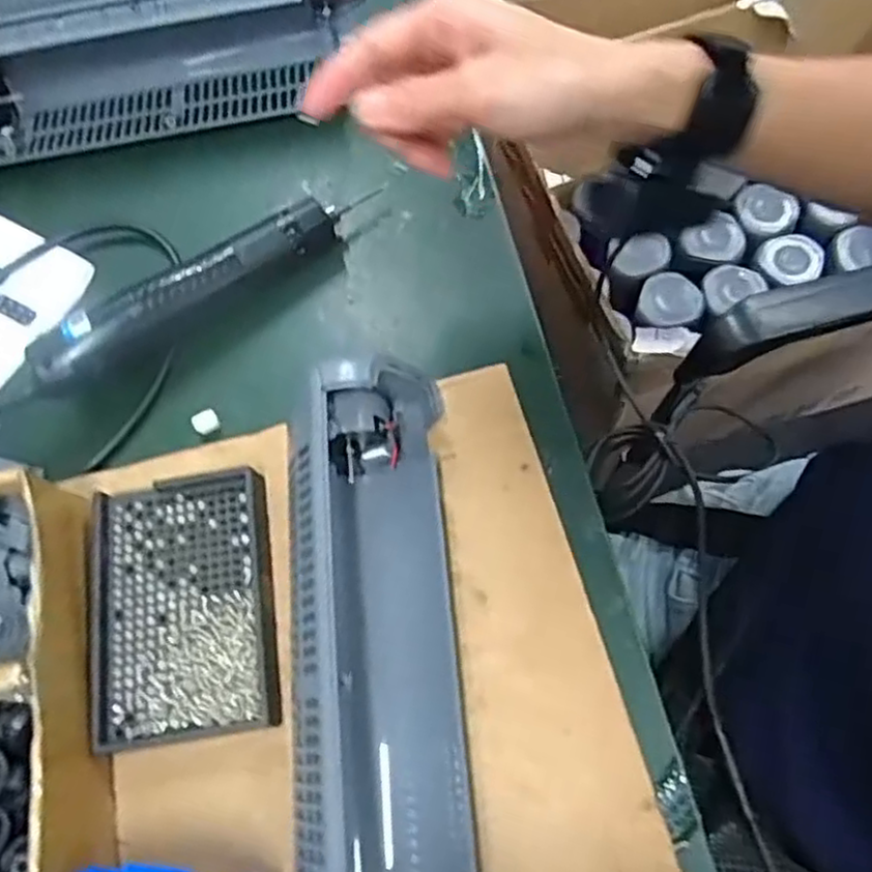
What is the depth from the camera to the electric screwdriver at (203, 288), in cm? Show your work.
Opposite edges: (29, 368), (379, 191)
Actual span across the view ~ 24.5 cm
Apparent span = sqrt((379 - 29)**2 + (368 - 191)**2) = 392 px
Focal length ~ 720 px
Depth = focal length * actual span / apparent span = 720 * 24.5 / 392 = 45.0 cm
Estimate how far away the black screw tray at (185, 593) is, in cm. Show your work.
Opposite edges: (188, 475), (188, 740)
Actual span across the view ~ 14.2 cm
Apparent span = 740 - 475 = 265 px
Depth = focal length * actual span / apparent span = 720 * 14.2 / 265 = 38.6 cm
